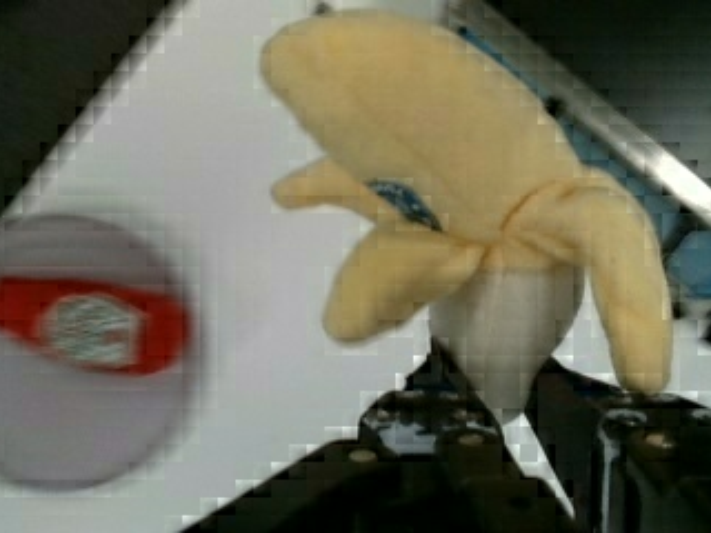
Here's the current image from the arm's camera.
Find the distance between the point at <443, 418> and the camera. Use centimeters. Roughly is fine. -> The depth is 12 cm.
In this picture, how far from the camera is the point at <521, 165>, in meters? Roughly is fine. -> I'd estimate 0.15 m.
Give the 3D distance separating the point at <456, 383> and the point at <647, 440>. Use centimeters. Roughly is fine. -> It's about 4 cm.
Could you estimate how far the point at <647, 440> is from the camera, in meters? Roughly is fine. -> Maybe 0.12 m.
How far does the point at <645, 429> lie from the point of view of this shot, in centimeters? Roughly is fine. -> The camera is 12 cm from the point at <645, 429>.
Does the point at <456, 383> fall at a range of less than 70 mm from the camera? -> No
